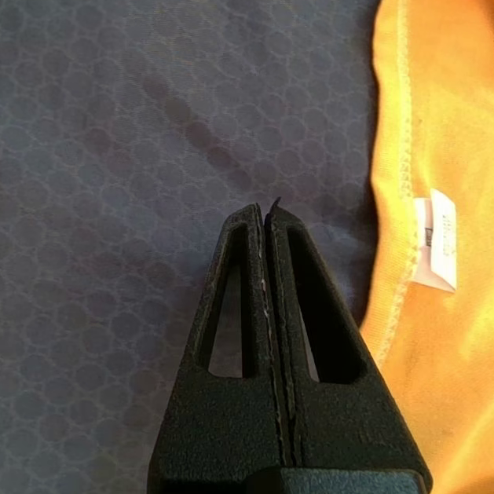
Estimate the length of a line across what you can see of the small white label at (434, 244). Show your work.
True span ≈ 2.8 cm
Edges: (434, 189), (434, 287)
Span in the image = 287 - 189 = 98 px
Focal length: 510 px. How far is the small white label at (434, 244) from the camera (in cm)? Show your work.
Depth = focal length × true span / span in the image = 510 × 2.8 / 98 = 14.6 cm
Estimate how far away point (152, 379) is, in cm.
13.0
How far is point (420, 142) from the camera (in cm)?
14.7
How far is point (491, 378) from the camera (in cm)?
13.5
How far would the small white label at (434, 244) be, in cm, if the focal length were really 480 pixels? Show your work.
Depth = focal length × true span / span in the image = 480 × 2.8 / 98 = 13.7 cm
